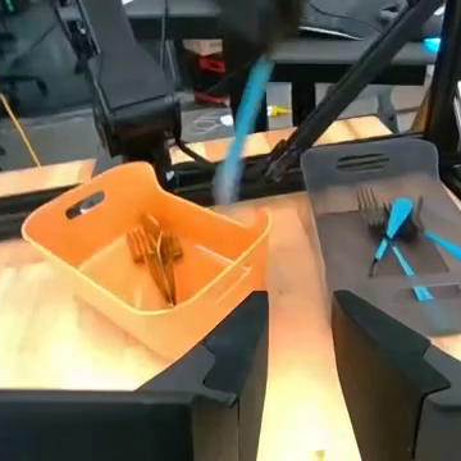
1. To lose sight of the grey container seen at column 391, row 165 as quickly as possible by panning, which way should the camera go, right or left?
Left
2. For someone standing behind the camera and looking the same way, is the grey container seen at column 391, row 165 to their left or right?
Right
